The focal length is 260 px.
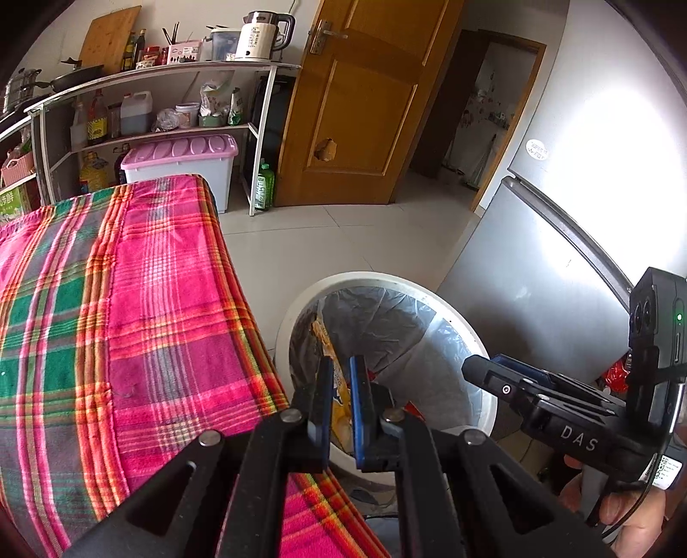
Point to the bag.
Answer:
(340, 393)

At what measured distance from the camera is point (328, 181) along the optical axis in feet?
4.342

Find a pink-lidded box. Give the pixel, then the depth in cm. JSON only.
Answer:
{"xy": [180, 150], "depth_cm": 86.0}

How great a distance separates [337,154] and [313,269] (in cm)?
65.1

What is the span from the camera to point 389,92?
40.92 inches

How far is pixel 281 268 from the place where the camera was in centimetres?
100.1

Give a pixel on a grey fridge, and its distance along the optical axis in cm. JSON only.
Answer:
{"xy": [537, 279], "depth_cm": 45.7}

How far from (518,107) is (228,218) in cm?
250.8

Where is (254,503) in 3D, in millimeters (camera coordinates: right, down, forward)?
(-18, 45, 42)

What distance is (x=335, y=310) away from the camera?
0.320 meters

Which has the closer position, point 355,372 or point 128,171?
point 355,372

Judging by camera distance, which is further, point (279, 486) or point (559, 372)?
point (559, 372)

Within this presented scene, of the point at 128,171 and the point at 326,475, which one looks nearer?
the point at 326,475

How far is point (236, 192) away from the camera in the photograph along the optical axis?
4.170 ft

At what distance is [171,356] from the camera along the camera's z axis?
14.4 cm

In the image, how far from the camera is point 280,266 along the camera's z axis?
1.006 metres

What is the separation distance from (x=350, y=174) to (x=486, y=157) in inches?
109.47

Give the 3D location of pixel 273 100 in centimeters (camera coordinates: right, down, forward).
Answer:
(-30.3, -88.6, 93.6)

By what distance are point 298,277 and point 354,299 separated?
68.9 centimetres

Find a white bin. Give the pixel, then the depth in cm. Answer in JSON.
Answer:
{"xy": [387, 281], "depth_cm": 32.5}

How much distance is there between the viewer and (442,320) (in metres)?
0.325
